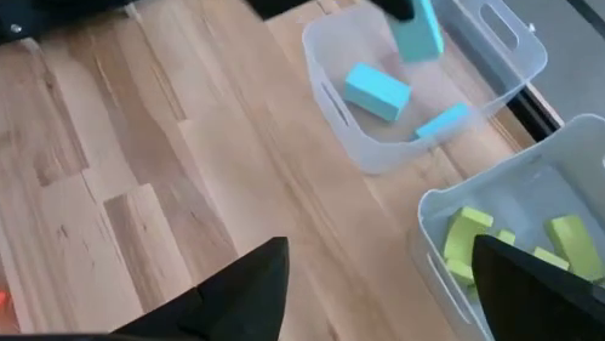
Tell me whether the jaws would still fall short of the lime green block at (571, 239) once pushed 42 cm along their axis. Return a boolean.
false
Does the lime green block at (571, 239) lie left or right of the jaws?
right
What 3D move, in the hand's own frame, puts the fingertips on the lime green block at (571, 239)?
right 19.2 cm, down 11.6 cm and forward 22.0 cm
